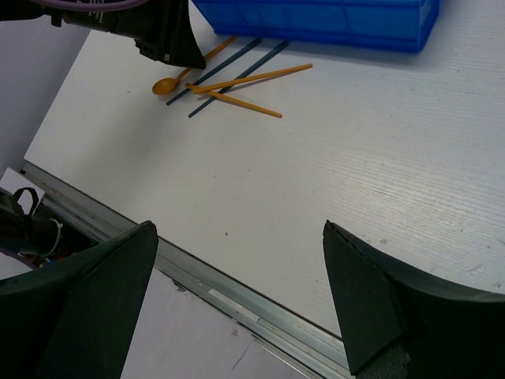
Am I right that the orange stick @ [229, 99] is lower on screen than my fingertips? no
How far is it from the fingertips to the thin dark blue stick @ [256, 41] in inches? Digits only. 16.3
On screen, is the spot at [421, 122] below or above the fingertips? above
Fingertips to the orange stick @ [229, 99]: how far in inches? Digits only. 13.9
